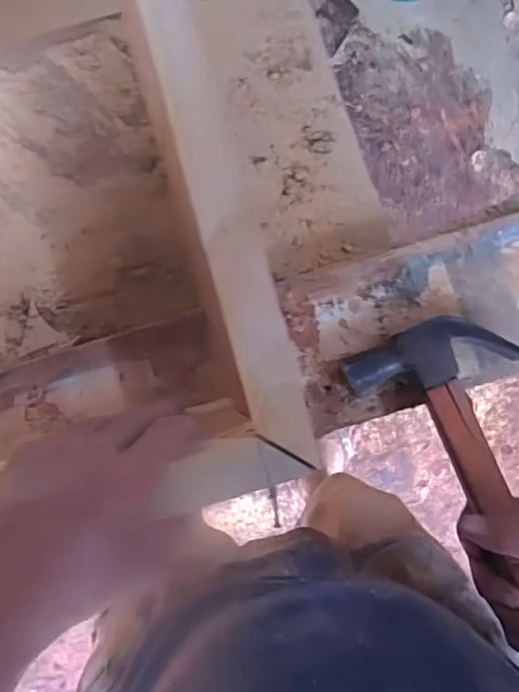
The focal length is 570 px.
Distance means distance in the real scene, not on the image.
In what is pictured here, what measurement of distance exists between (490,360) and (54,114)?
0.39 metres

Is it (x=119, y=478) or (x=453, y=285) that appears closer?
(x=119, y=478)

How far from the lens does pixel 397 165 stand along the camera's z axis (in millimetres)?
1236

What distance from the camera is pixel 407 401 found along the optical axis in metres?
0.42

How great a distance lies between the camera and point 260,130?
1.459ft

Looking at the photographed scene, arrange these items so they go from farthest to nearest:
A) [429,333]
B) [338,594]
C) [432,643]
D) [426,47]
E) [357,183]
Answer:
[426,47] → [357,183] → [429,333] → [338,594] → [432,643]

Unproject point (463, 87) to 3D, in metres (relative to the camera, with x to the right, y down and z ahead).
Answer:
(0.459, -0.581, 1.221)

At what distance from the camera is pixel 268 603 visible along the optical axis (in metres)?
0.35

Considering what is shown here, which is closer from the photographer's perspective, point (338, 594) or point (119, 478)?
point (119, 478)

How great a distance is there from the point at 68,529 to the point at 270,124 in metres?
0.33

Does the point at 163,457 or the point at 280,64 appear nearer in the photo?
the point at 163,457

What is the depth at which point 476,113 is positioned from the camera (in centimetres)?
123.0

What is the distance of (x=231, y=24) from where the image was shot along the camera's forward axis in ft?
1.46

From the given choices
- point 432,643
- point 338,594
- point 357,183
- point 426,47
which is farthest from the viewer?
point 426,47

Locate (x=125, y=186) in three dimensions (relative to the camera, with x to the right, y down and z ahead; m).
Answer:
(-0.106, -0.127, 0.445)

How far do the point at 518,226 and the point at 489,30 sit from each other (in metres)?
1.07

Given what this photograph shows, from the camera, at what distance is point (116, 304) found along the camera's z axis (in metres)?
0.45

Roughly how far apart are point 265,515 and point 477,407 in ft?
1.70

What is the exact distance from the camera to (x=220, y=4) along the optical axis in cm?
44.4

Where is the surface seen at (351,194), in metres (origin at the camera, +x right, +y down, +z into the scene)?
(0.073, -0.121, 0.442)

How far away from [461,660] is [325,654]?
0.239 ft

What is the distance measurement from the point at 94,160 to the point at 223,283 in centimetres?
19.3

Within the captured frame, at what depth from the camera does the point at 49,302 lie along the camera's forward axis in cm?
45.1
